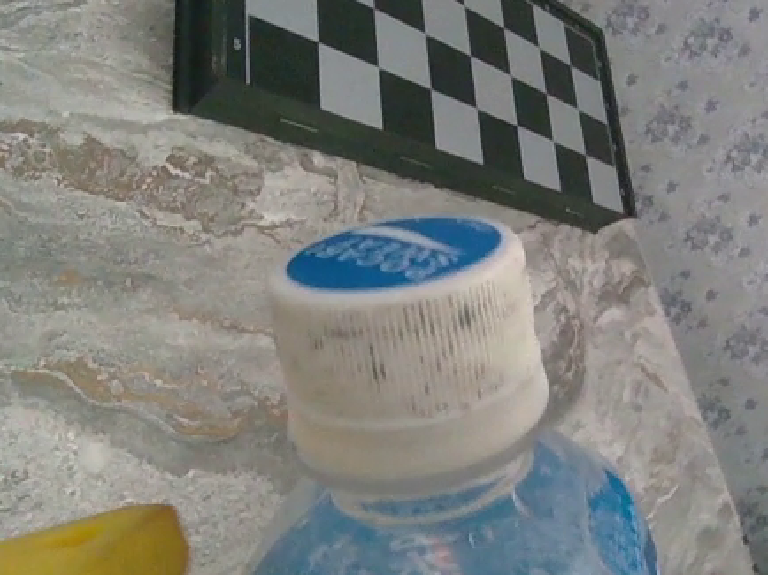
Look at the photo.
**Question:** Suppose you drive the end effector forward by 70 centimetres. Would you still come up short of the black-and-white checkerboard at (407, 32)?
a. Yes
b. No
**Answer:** b

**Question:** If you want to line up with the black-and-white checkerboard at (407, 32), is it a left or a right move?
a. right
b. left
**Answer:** b

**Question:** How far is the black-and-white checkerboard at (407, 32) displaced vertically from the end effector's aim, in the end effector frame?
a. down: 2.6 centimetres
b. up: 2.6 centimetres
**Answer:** b

